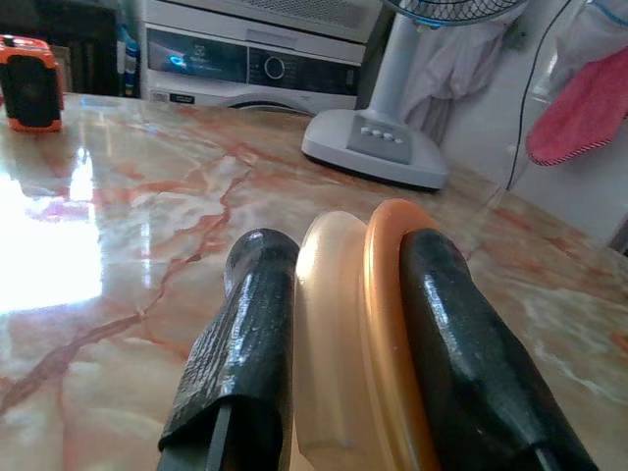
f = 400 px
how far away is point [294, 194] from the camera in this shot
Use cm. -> 49
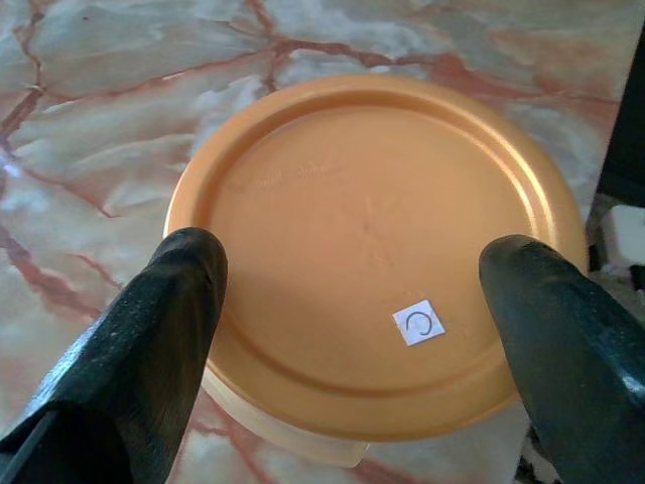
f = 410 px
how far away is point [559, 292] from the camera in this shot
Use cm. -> 7
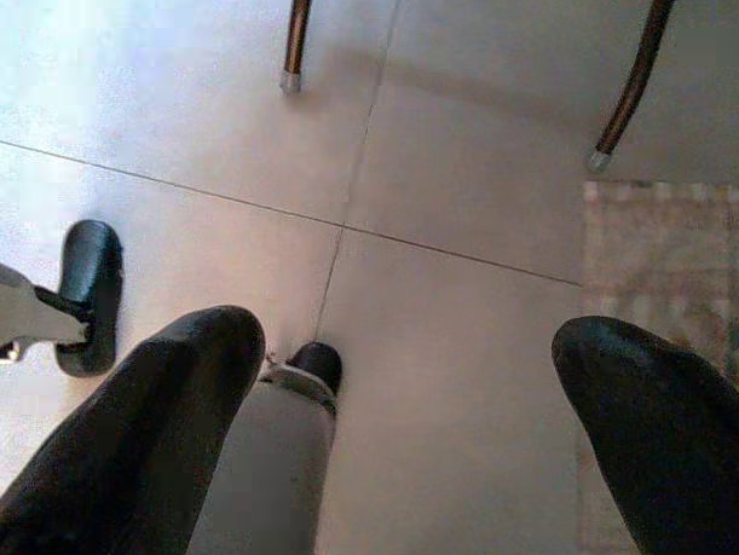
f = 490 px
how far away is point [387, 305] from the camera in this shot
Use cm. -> 62
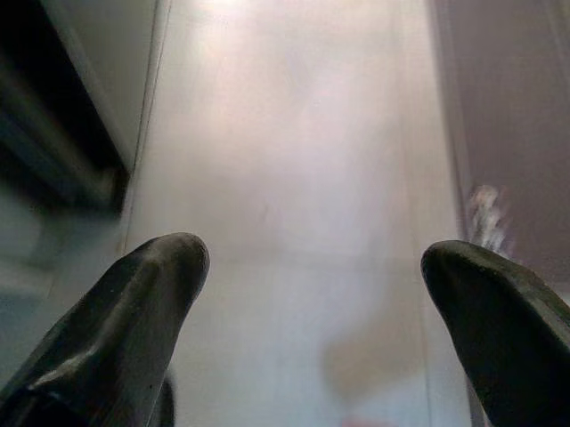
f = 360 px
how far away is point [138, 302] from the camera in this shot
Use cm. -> 7
